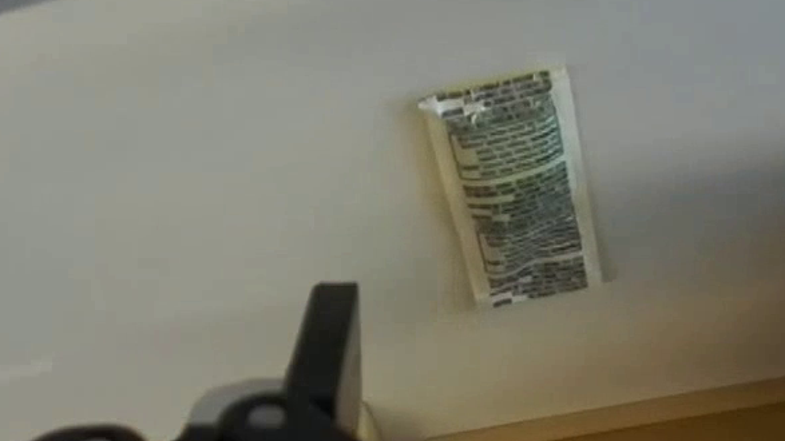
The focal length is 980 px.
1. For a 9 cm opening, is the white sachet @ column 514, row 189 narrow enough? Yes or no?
Yes
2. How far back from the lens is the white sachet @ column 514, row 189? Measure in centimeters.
Approximately 25.8 cm
